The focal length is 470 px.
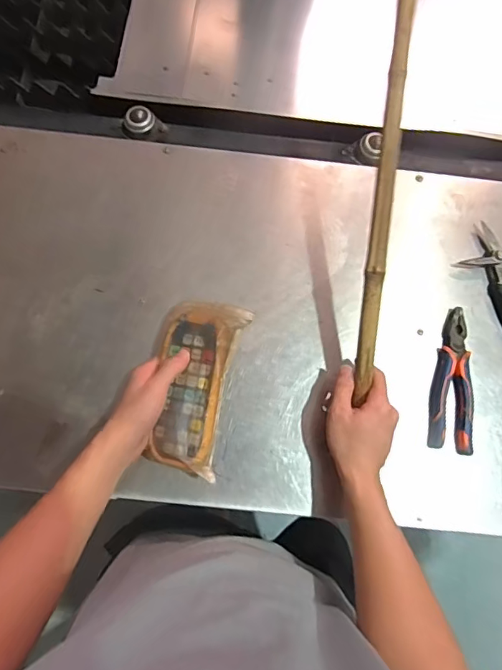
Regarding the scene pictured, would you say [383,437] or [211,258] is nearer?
[383,437]

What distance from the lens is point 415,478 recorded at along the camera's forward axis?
632mm

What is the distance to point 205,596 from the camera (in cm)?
41.0

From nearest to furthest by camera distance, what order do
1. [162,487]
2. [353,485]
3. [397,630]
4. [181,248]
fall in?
[397,630] → [353,485] → [162,487] → [181,248]

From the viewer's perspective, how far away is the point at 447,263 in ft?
2.26

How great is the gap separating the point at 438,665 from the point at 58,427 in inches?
18.84

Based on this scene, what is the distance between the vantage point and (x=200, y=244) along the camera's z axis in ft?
2.22

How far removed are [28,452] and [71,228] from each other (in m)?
0.30

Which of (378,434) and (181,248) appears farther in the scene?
(181,248)

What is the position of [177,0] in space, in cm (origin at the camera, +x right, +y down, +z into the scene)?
(-11.9, -53.9, 72.0)

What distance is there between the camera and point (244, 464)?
0.62 metres

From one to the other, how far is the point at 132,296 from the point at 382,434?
0.38 metres

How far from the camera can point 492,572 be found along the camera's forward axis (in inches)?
54.26

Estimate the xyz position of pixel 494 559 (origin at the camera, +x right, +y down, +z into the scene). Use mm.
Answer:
(690, 632, 1382)

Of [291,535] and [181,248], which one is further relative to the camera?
[291,535]

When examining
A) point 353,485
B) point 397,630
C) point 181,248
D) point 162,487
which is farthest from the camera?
point 181,248

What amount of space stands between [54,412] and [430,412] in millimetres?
497

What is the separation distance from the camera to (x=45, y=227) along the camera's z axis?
0.66m

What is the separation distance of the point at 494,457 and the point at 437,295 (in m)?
0.23

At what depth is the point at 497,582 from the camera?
137.1cm

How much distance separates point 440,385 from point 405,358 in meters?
0.06

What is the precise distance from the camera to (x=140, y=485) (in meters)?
0.62

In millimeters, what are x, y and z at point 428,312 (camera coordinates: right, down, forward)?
(256, -34, 679)
